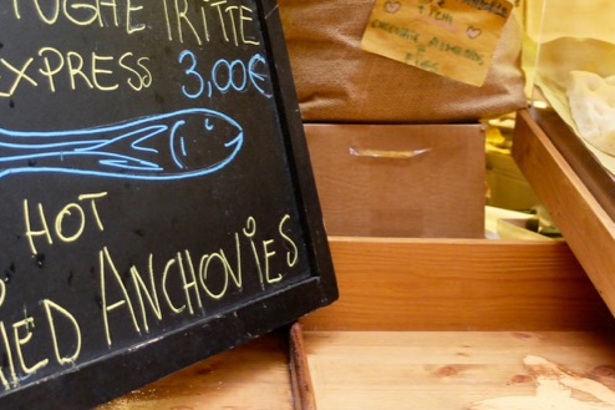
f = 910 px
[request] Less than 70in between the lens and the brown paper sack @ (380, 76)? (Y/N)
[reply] Y
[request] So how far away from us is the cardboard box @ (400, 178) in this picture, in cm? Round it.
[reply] 119
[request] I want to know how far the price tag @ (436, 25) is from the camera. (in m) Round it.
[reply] 1.18
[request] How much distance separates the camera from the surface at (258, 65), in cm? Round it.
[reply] 101
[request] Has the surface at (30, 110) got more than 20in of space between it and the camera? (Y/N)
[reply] Y
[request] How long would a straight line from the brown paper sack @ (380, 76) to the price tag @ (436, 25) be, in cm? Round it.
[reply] 10
